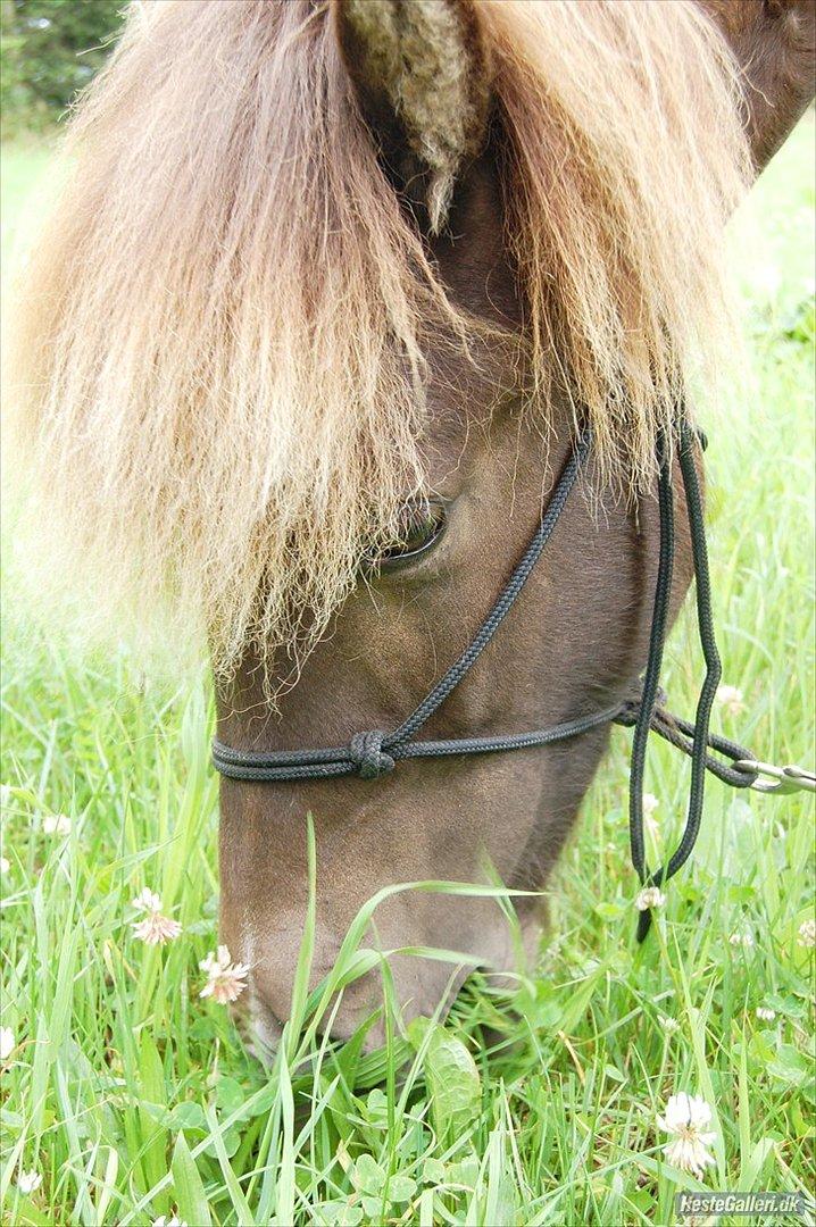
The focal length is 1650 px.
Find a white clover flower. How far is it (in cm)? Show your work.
Position in the image: (688, 1133)
Edge pixels: (682, 1091), (693, 1175)
Span in pixels = sqrt((693 - 682)^2 + (1175 - 1091)^2) = 85 px
Physical span ≈ 2.8 cm
Depth = focal length * physical span / span in pixels = 1650 * 2.8 / 85 = 54.4 cm
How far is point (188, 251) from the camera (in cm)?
55.4
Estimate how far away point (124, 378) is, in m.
0.541
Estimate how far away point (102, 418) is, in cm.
54.7
